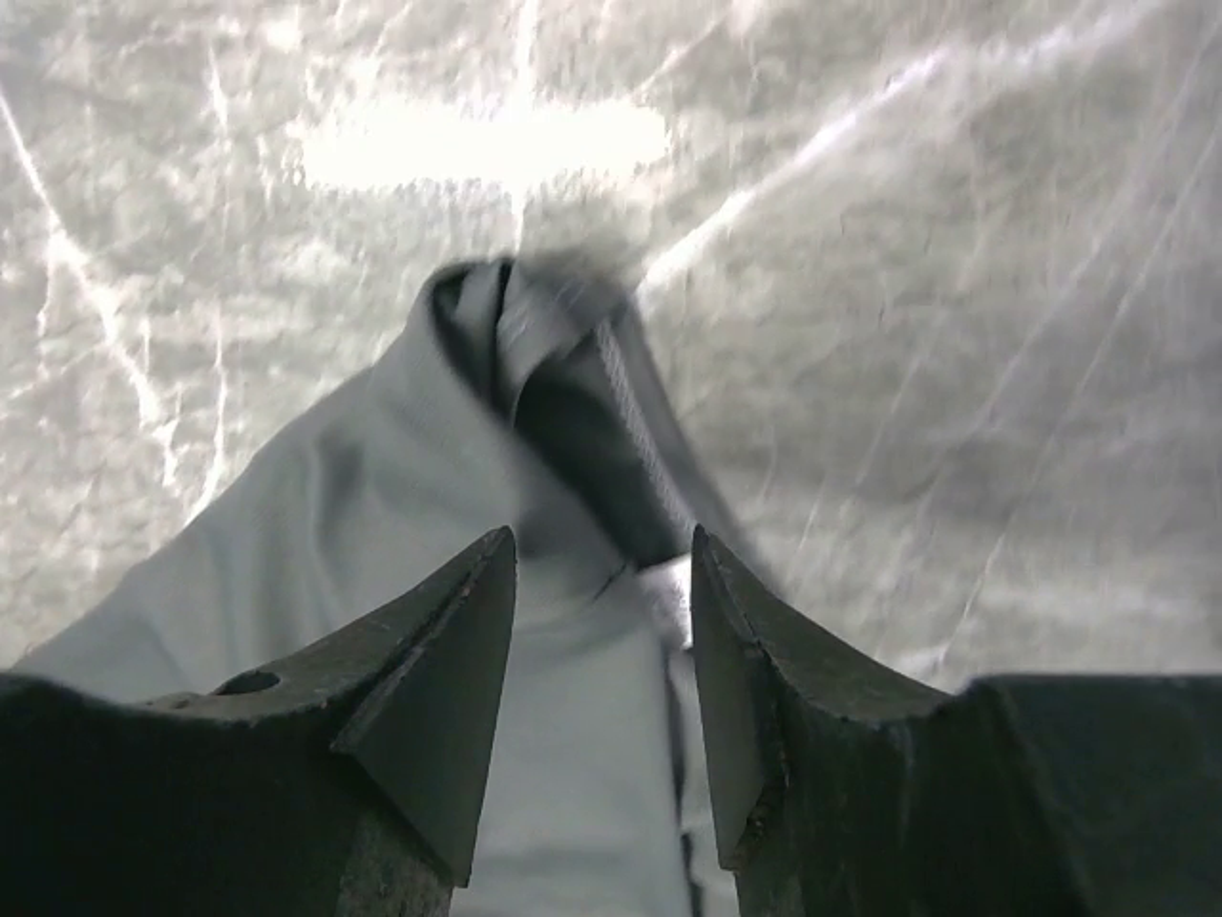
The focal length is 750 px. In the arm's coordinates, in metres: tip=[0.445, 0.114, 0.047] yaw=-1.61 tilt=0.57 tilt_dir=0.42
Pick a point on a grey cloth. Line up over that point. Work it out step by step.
Grey cloth: pixel (401, 467)
Going straight down, the gripper lands at: (641, 487)
Offset right in the picture ≈ -0.055 m
Offset up in the picture ≈ 0.005 m
Picture right, in the arm's axes = (cos(yaw), sin(yaw)) = (cos(-1.61), sin(-1.61)) = (-0.039, -0.999)
Picture up, in the arm's axes = (-sin(yaw), cos(yaw)) = (0.999, -0.039)
Move = offset right × picture right + offset up × picture up = -0.055 × (-0.039, -0.999) + 0.005 × (0.999, -0.039) = (0.007, 0.055) m
Target = tip + move = (0.445, 0.114) + (0.007, 0.055) = (0.452, 0.169) m
Length of the move = √(0.007² + 0.055²) = 0.055 m
Lined up before the move (within 0.02 m)? 0.055 ≥ 0.02, so no
